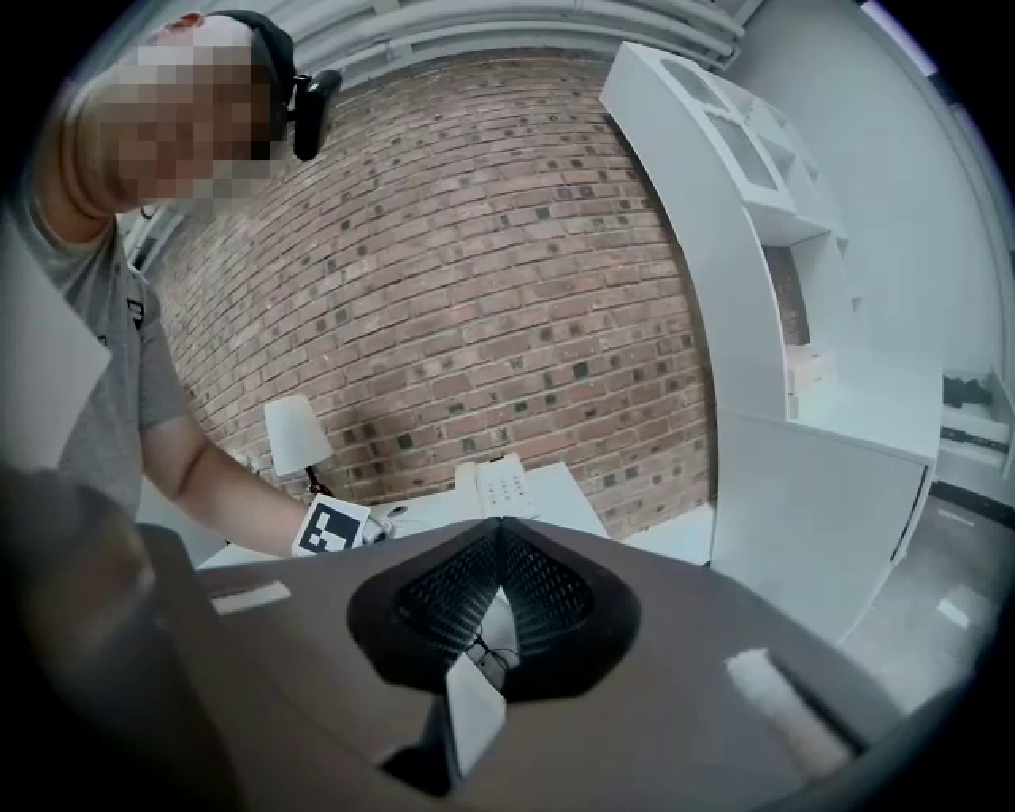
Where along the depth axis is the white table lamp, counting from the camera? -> Maybe 45.3cm.
